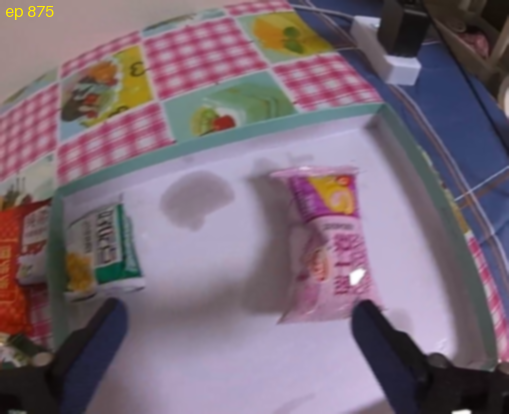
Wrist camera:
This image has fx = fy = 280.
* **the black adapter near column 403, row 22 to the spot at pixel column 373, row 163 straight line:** 161 mm.
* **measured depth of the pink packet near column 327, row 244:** 151 mm.
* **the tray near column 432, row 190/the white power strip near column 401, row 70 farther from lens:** The white power strip.
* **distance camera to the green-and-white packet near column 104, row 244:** 167 mm.
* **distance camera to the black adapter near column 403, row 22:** 211 mm.
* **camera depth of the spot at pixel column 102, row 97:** 268 mm.
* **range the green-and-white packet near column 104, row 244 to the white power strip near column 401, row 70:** 332 mm.
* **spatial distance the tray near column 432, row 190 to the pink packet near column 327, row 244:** 111 mm.
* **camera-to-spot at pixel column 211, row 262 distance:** 189 mm.
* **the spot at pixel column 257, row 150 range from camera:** 226 mm.
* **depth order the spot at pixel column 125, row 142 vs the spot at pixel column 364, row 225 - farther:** The spot at pixel column 125, row 142.
